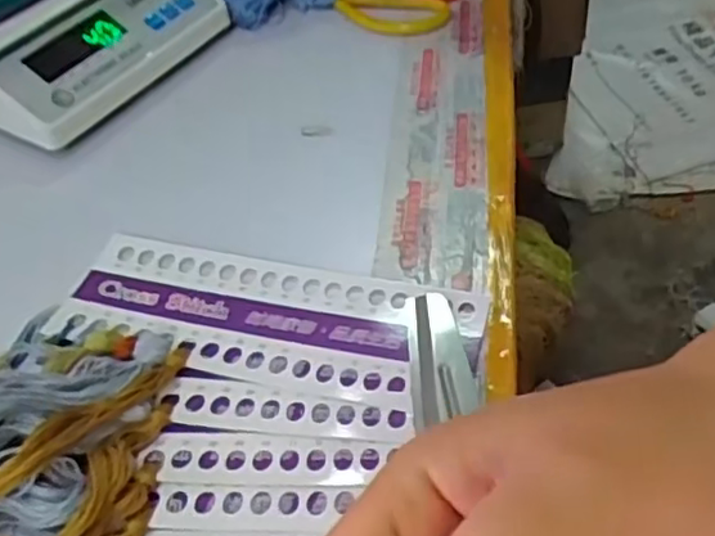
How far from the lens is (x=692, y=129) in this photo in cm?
140.4

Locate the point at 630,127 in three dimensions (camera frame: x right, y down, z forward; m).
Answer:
(0.507, -0.261, 1.383)

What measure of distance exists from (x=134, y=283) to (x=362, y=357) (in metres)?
0.151

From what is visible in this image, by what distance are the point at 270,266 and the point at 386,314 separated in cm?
8.1

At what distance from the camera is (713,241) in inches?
48.66

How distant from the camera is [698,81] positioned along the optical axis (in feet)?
4.886

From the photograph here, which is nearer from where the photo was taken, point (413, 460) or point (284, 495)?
point (413, 460)

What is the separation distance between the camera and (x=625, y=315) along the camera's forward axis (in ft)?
3.804

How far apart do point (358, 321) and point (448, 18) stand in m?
0.326

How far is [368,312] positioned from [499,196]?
0.125 meters

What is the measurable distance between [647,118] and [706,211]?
0.232 meters

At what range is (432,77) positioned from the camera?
1.961 ft

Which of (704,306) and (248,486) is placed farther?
(704,306)

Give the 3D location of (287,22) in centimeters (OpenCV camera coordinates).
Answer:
(-5.8, -20.7, 66.1)

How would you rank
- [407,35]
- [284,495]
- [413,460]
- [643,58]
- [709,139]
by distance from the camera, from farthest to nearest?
[643,58], [709,139], [407,35], [284,495], [413,460]

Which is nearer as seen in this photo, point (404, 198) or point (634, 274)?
point (404, 198)

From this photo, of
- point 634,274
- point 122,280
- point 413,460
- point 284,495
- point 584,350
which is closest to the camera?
point 413,460

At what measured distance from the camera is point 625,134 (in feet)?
4.520

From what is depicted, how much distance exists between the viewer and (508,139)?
0.541 m

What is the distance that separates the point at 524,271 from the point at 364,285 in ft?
1.375

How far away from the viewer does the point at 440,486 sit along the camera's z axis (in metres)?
0.176

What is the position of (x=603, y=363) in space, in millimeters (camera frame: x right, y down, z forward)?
(361, 140, 1093)

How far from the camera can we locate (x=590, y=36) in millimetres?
1487
